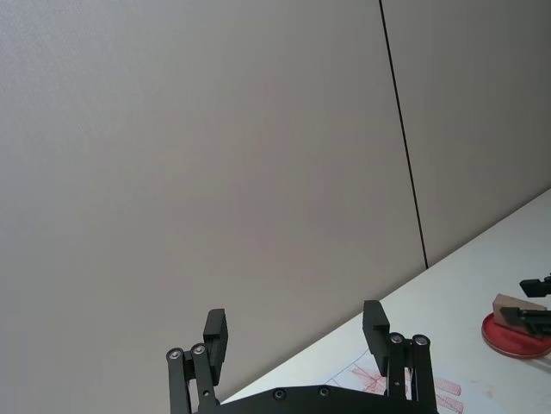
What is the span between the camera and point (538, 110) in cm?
66.2

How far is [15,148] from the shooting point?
0.286 m

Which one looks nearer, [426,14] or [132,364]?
[132,364]

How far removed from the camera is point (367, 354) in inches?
14.50

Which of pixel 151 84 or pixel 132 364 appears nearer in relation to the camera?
pixel 151 84

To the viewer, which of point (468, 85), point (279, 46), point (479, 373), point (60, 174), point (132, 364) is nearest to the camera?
point (60, 174)

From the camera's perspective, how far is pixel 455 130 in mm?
553

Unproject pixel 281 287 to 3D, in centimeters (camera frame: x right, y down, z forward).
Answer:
(0.9, 10.1, 43.5)

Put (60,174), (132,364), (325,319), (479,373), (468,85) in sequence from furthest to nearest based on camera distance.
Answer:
(468,85), (325,319), (132,364), (479,373), (60,174)

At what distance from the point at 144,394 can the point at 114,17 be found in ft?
1.260

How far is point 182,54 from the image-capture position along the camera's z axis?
0.339 meters

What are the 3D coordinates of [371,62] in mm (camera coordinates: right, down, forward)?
(130, -195, 452)

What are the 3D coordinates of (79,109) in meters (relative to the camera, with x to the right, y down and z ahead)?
(-0.177, -0.090, 0.304)

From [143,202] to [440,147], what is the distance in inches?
17.89

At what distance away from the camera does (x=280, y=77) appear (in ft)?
1.287

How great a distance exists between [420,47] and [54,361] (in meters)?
0.595

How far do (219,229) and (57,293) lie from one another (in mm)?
167

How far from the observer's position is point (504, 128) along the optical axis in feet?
2.020

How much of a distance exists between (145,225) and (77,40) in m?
0.178

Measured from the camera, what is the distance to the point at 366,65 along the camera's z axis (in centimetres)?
44.8

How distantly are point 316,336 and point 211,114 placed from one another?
32.5 centimetres

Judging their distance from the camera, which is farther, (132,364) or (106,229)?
(132,364)

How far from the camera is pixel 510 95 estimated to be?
612 millimetres
